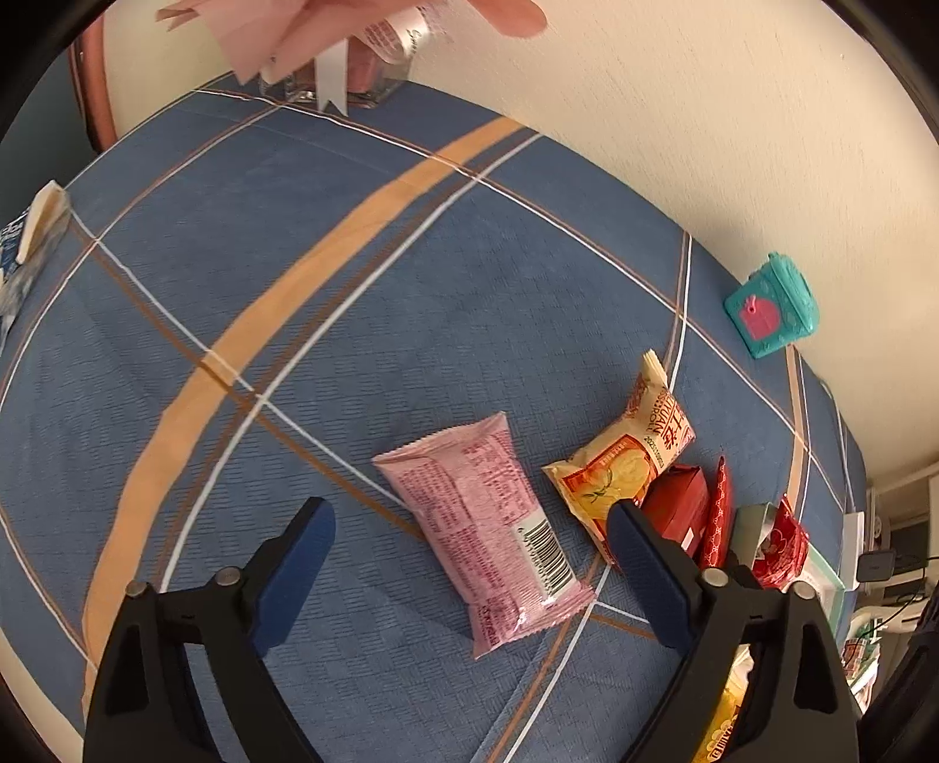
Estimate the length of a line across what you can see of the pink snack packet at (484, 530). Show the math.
Physical span ≈ 4.8 cm
Opposite edges: (435, 556), (538, 503)
Span in the image = √((538 − 435)² + (556 − 503)²) = 116 px
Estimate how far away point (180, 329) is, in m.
0.153
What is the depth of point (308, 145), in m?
0.221
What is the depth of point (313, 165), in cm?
21.4
